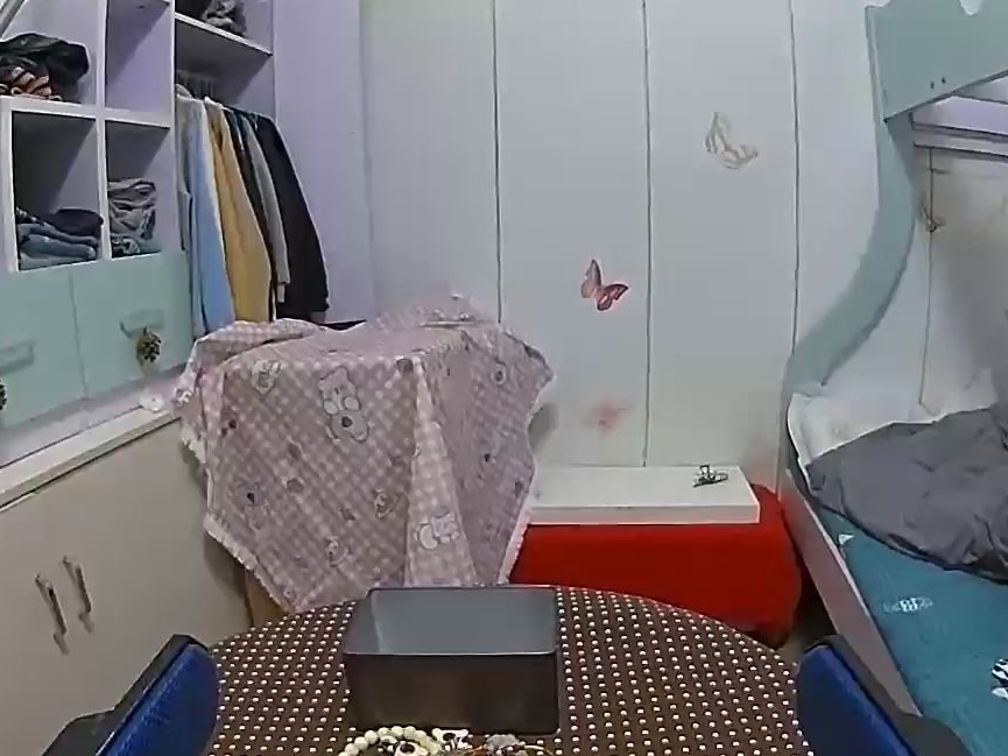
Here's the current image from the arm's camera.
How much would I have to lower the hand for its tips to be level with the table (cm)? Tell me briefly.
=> The tool tip's height over the table is 25.1 cm.
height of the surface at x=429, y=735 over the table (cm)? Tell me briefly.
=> The surface at x=429, y=735 is 0.0 cm above the table.
